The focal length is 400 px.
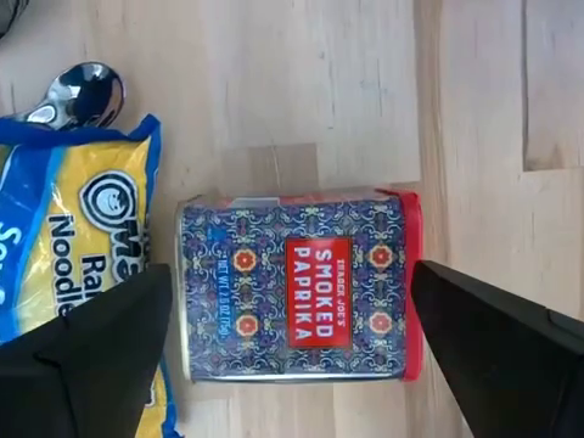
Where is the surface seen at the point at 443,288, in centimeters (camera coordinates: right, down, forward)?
(3.8, 1.8, 10.2)

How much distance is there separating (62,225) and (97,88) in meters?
0.060

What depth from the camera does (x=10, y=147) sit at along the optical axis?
138mm

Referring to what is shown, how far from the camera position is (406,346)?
0.416 ft

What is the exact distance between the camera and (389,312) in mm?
126

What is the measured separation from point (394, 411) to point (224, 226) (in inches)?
5.05

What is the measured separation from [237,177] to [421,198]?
0.080 m

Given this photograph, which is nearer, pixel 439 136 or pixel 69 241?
pixel 69 241

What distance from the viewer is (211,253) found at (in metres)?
0.123

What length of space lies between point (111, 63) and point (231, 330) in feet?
0.399

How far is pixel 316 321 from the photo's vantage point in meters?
0.125

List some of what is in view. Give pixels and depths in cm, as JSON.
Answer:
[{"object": "smoked paprika tin", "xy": [295, 288], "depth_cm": 12.5}]

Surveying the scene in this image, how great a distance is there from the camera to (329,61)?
0.545 ft

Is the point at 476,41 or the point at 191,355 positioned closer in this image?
the point at 191,355

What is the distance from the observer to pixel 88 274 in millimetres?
141

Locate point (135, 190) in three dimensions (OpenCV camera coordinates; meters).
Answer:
(-0.058, -0.011, 0.144)

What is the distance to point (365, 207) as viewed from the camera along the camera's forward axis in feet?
0.413
